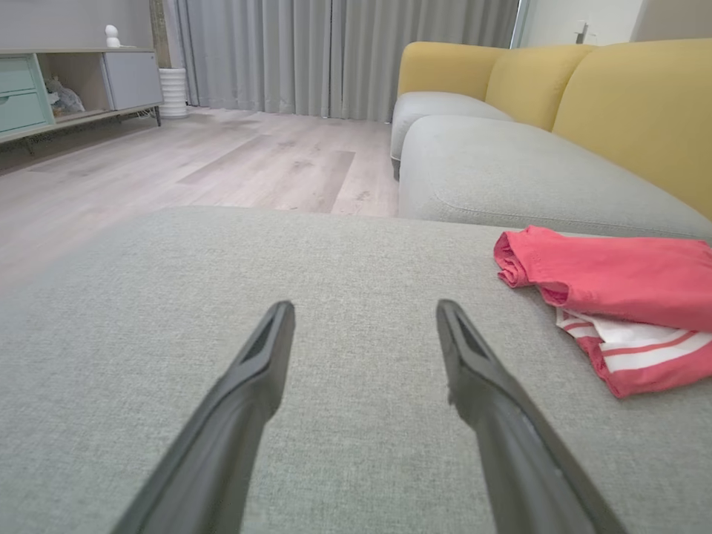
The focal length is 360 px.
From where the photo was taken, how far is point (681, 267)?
0.857ft

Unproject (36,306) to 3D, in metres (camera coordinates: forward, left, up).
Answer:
(0.270, 0.243, -0.030)

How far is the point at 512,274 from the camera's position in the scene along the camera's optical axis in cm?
29.7

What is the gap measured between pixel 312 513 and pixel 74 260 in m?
0.33

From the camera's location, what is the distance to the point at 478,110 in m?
1.76

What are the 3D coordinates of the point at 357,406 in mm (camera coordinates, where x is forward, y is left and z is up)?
(194, -1, -76)

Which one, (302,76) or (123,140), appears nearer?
(123,140)

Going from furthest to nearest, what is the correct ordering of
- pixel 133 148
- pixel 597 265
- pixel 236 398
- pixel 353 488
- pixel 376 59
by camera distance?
pixel 376 59 → pixel 133 148 → pixel 597 265 → pixel 353 488 → pixel 236 398

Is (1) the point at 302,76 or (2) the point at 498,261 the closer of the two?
(2) the point at 498,261

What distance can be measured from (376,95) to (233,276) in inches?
137.14

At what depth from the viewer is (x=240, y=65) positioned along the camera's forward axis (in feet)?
11.03

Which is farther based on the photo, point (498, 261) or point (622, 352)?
point (498, 261)

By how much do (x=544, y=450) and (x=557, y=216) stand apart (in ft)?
2.07

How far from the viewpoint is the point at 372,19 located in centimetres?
311.4

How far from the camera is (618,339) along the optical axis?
21.6 centimetres

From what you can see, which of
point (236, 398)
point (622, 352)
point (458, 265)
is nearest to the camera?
point (236, 398)

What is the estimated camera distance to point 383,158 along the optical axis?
2240 mm

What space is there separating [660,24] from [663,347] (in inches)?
69.47

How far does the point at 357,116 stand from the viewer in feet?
11.44

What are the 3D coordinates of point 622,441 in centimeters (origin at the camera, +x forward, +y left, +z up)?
(18.0, -14.1, -9.2)

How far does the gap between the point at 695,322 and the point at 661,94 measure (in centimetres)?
97.7

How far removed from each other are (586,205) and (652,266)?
1.338 feet

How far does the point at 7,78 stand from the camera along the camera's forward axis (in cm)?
151.3
